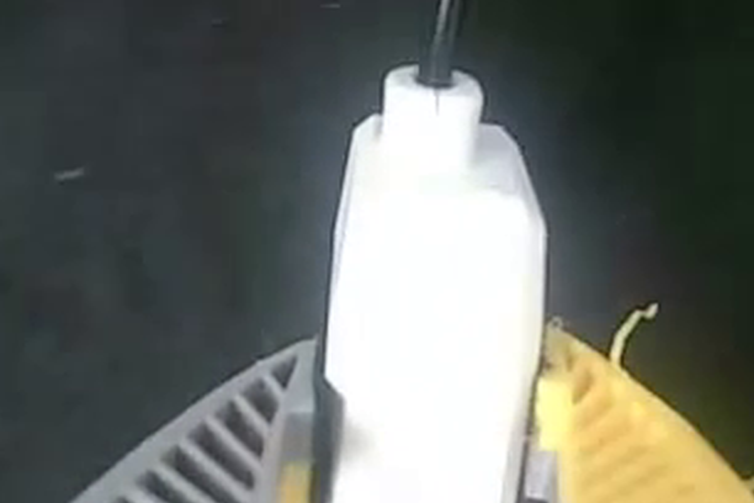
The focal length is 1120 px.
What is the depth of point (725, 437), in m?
0.185
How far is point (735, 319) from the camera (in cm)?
17.8
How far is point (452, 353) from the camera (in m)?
0.120
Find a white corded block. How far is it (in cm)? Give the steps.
Pixel: (439, 235)
Edges: (328, 336), (537, 355)
Apparent span = √((537 - 328)² + (355 - 336)²) = 210 px
True span ≈ 2.3 cm
Distance from the camera = focal length × true span / apparent span = 1120 × 2.3 / 210 = 12.3 cm
